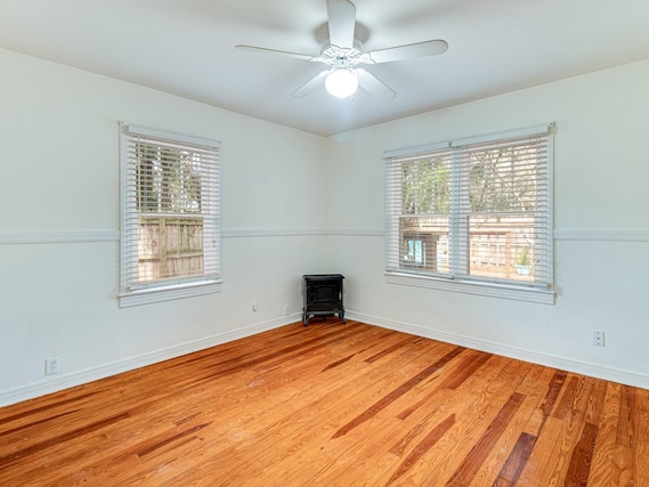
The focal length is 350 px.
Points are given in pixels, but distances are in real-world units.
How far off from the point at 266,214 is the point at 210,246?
792 millimetres

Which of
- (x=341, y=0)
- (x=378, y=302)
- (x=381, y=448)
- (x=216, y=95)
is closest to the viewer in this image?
(x=341, y=0)

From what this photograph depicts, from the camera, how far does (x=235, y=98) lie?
338 centimetres

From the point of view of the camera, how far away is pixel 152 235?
10.6 ft

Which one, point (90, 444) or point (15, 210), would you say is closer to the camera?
point (90, 444)

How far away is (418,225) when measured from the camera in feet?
12.9

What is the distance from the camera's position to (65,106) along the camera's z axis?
2742 millimetres

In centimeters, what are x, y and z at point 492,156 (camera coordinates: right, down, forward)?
(163, -84, 330)

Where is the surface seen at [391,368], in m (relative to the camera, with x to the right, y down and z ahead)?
(0.60, 1.10, 3.02)

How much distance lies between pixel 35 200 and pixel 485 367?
384 centimetres

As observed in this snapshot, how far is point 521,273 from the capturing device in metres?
3.15

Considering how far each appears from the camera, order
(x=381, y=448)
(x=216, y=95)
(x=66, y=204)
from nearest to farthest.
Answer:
(x=381, y=448), (x=66, y=204), (x=216, y=95)

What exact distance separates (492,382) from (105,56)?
384 cm

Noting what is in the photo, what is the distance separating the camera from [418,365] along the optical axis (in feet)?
10.1

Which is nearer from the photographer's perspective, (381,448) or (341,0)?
(341,0)

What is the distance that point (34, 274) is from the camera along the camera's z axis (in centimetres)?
263

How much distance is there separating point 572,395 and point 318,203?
11.1 feet

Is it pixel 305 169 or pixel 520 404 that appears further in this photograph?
pixel 305 169

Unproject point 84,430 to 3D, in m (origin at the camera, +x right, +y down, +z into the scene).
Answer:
(-1.48, 1.16, 2.20)

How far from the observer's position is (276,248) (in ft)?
14.0

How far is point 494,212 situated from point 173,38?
9.83 ft

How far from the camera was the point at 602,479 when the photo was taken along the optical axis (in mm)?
1665

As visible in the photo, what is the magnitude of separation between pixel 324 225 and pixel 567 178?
112 inches
